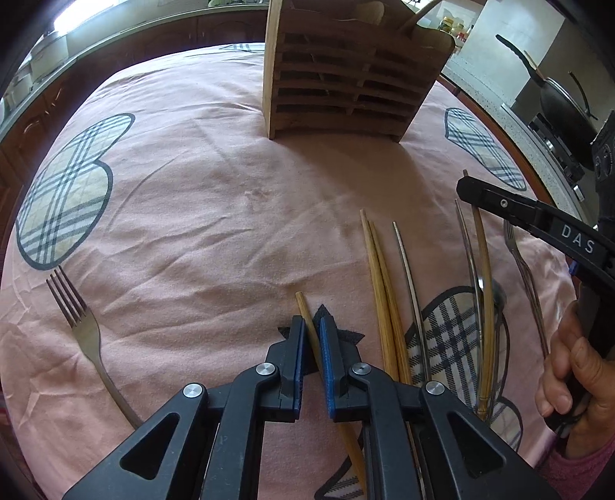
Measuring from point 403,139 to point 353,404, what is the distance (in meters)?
0.259

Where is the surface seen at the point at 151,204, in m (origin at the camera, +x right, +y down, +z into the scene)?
(-0.112, -0.041, 0.135)

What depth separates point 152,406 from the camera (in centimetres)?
8.9

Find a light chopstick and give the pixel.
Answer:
(308, 327)

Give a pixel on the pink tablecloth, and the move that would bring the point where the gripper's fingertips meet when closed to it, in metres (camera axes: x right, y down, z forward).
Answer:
(192, 215), offset (-0.077, -0.066, 0.007)

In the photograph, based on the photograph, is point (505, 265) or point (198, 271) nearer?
point (198, 271)

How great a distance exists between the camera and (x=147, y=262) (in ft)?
0.390

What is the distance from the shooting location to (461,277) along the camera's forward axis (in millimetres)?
161

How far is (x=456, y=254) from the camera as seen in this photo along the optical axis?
6.65 inches

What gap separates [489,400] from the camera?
0.123 metres

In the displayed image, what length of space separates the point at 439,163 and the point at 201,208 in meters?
0.242

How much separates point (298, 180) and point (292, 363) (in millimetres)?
131

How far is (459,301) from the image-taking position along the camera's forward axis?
0.152 m

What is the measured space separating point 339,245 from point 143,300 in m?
0.125

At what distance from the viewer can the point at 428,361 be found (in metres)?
0.129

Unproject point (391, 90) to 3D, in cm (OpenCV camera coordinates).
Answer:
(7.0, -15.2, 15.8)

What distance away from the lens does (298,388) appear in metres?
0.069

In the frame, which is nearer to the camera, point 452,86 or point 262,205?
point 262,205

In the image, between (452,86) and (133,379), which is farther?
(452,86)
